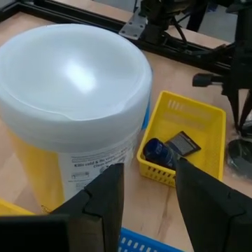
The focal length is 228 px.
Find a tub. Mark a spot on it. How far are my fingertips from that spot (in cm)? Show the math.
Where the fingertips would meet: at (147, 168), depth ≈ 11.0 cm
Tub: at (69, 91), depth ≈ 13.1 cm
Forward = object depth - fingertip depth = 13.1 - 11.0 = 2.1 cm
Right of the fingertips ≈ -4.3 cm
Down from the fingertips ≈ -4.1 cm
Total distance = √(forward² + right² + down²) = √(2.1² + (-4.3)² + (-4.1)²) = 6.3 cm
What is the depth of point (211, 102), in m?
0.48
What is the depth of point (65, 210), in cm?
6.2
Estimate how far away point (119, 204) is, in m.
0.09
